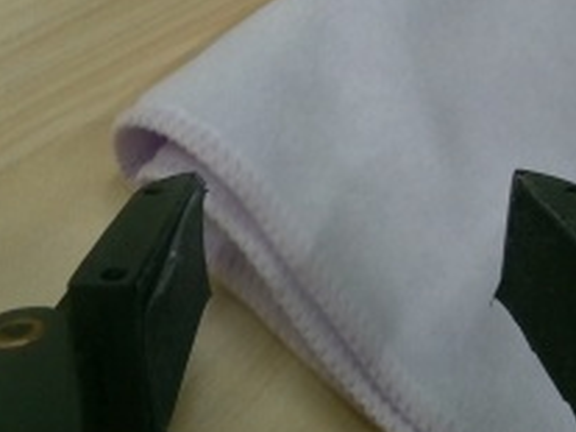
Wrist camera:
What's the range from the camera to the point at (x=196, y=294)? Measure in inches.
3.7 inches
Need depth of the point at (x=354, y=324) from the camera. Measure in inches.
4.2 inches
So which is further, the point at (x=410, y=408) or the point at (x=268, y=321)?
the point at (x=268, y=321)
